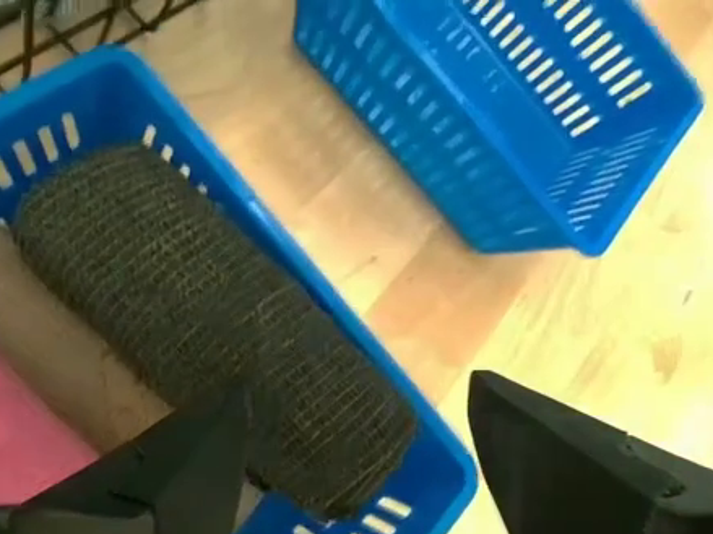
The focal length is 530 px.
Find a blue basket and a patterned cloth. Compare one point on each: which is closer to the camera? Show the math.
Blue basket: at (525, 98), depth ≈ 25.4 cm
Patterned cloth: at (215, 325), depth ≈ 12.2 cm
Comparison: 12.2 < 25.4
Closer: patterned cloth
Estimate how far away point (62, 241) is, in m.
0.119
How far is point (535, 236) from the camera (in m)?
0.191
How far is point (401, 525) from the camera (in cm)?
14.3
